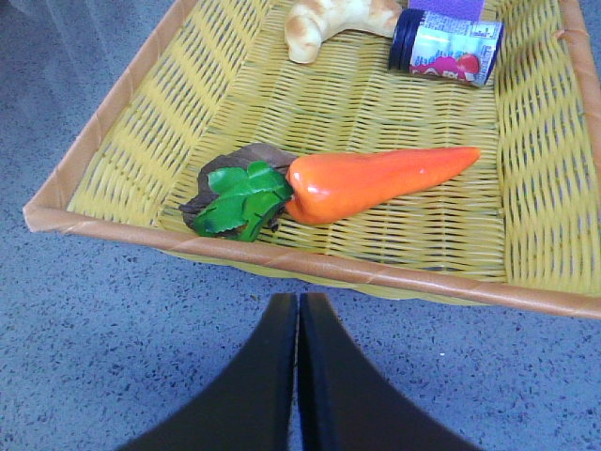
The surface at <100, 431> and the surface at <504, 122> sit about 32.8 cm from each other.
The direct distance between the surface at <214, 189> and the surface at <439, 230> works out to 14.0 cm.
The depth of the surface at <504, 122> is 34.4 cm.
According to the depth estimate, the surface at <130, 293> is 28.3 cm from the camera.
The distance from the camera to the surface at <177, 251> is 21.1 cm.
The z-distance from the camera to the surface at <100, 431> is 24.0 cm.
